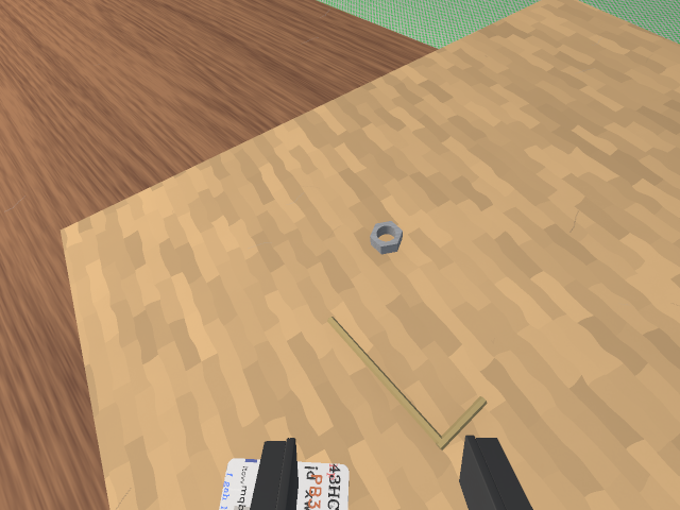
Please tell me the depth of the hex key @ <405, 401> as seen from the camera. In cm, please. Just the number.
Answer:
16.8
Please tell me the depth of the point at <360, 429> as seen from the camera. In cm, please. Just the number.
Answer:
16.7
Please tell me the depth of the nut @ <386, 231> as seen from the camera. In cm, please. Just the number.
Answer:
21.7
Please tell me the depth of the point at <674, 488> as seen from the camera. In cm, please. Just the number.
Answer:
14.3
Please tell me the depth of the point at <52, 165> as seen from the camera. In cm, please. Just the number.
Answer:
29.5
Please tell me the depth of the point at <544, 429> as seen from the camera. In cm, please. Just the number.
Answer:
15.8
